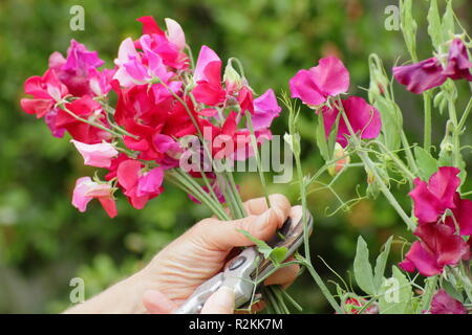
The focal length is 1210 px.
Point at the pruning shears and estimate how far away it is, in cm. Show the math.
Location: (250, 267)
Edge pixels: (176, 313), (312, 220)
Size in pixels = √((312 − 176)² + (313 − 220)²) = 165 px
Actual size ≈ 13.1 cm
Depth = focal length × actual size ÷ size in pixels = 1210 × 13.1 ÷ 165 = 96.1 cm
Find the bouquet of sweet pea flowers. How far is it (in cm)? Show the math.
Location: (153, 117)
Edge pixels: (25, 90), (269, 138)
Size in pixels = √((269 − 25)² + (138 − 90)²) = 249 px
Actual size ≈ 19.8 cm
Depth = focal length × actual size ÷ size in pixels = 1210 × 19.8 ÷ 249 = 96.2 cm
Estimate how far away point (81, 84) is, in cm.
102.0
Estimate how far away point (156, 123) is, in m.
0.951
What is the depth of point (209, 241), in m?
1.034
